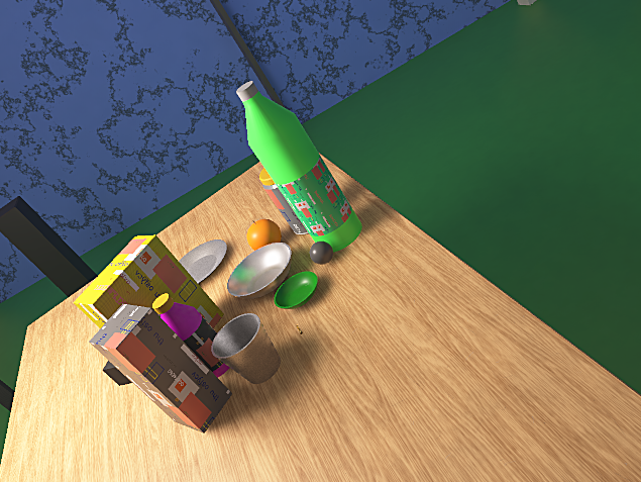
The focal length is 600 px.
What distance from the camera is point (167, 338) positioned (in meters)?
0.804

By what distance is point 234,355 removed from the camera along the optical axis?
0.818 m

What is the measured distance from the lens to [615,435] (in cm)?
55.0

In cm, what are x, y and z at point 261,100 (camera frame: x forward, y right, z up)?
(91.8, -9.0, 21.4)

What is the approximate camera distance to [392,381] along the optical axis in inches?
29.17

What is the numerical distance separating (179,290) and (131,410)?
0.215 metres

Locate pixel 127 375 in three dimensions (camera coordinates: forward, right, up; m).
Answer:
(0.833, -0.272, -0.189)

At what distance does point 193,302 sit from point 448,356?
478 mm

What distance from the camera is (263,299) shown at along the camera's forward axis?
103.7cm

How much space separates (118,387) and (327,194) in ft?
1.677

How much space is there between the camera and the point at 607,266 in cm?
180.8

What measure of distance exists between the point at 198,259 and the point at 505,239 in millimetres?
1256

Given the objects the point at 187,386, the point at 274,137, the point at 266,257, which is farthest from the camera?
the point at 266,257

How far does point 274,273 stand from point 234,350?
21.9cm

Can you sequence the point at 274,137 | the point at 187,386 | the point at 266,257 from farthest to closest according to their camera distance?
the point at 266,257, the point at 274,137, the point at 187,386

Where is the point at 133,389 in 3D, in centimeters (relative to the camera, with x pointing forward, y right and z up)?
(103.1, -32.6, -25.9)

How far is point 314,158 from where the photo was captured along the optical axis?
96.2 centimetres

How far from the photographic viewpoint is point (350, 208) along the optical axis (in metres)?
1.031

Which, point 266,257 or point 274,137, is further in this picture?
point 266,257

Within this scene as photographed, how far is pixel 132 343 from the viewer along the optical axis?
0.769 m

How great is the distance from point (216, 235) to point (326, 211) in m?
0.425

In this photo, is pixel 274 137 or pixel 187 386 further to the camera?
pixel 274 137
